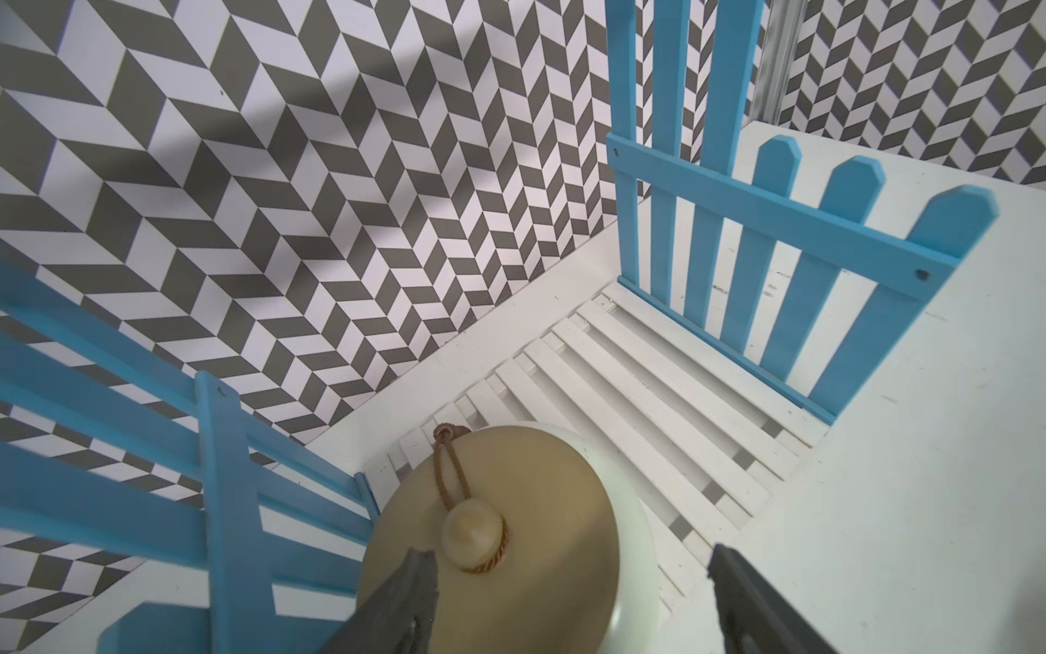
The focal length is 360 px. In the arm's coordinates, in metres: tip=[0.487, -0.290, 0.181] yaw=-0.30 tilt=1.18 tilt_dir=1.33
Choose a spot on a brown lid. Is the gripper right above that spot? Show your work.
Brown lid: pixel (539, 605)
Where the gripper would land: (574, 588)
Offset right in the image: about -0.012 m
Offset up in the image: about -0.004 m
Image right, in the arm's axes = (cos(yaw), sin(yaw)) = (cos(-0.30), sin(-0.30)) = (0.955, -0.296)
Image up, in the arm's axes = (-sin(yaw), cos(yaw)) = (0.296, 0.955)
Move = offset right * image right + offset up * image up = -0.012 * (0.955, -0.296) + (-0.004) * (0.296, 0.955) = (-0.013, 0.000) m
Goal = tip + move = (0.487, -0.290) + (-0.013, 0.000) = (0.474, -0.290) m
Length of the move = sqrt((-0.013)^2 + 0.000^2) = 0.013 m
Lined up (within 0.02 m)? 0.013 < 0.02, so yes
